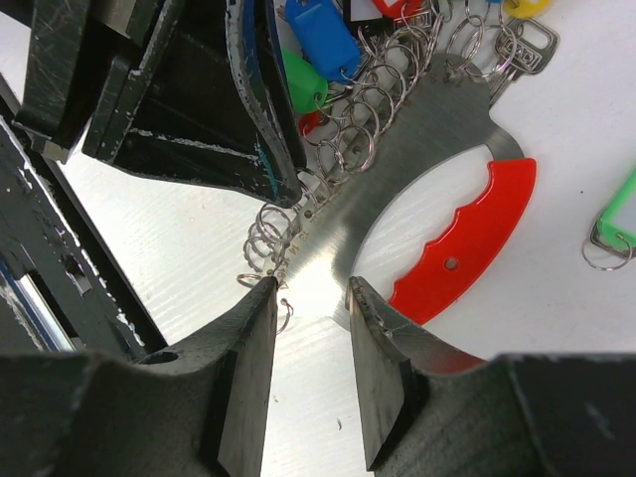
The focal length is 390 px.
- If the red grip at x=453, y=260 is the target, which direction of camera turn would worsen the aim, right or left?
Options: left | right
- left
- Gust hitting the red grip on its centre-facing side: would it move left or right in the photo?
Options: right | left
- right
